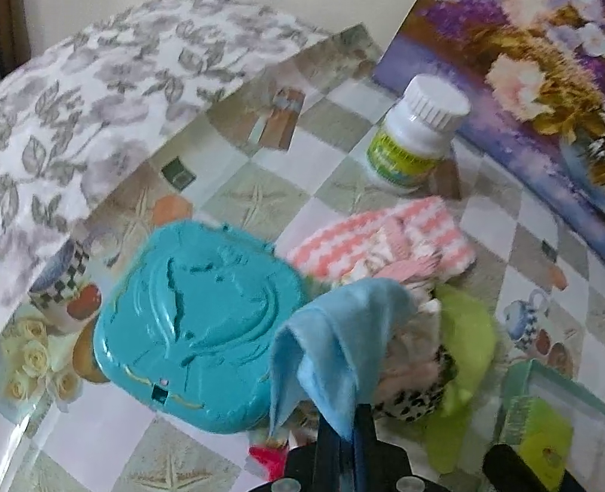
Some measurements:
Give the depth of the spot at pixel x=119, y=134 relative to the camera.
The depth is 29.7 centimeters.

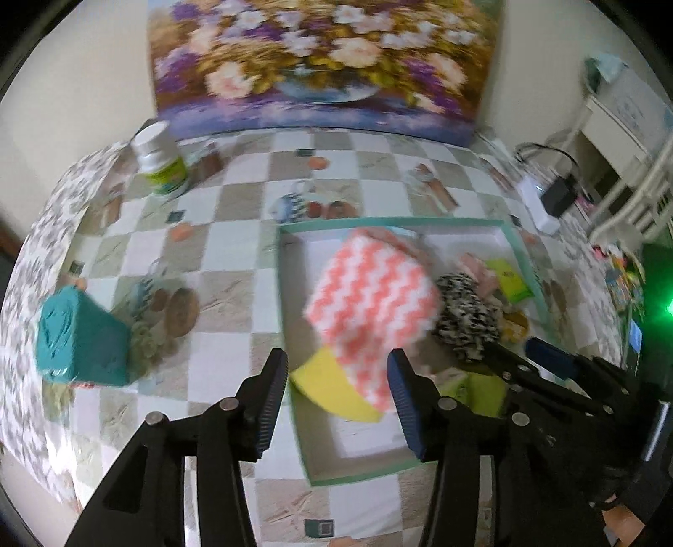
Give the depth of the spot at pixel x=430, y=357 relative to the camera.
The depth is 22.6 centimeters.

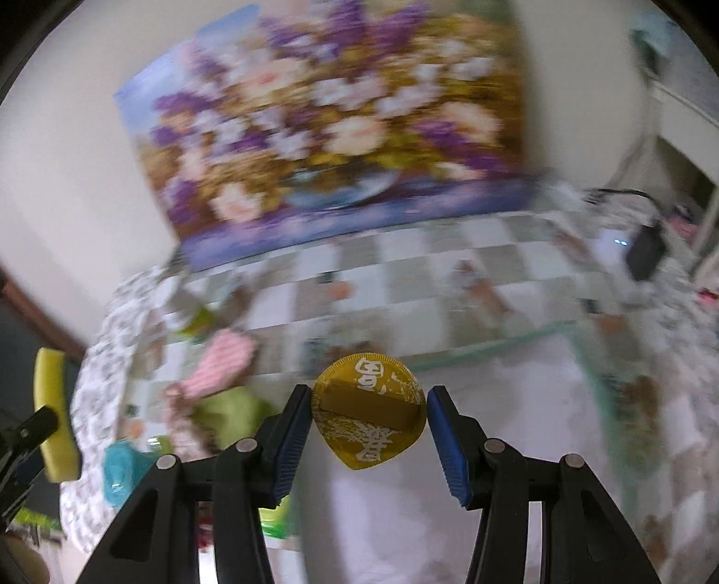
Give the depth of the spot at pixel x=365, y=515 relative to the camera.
The depth is 19.5 centimeters.

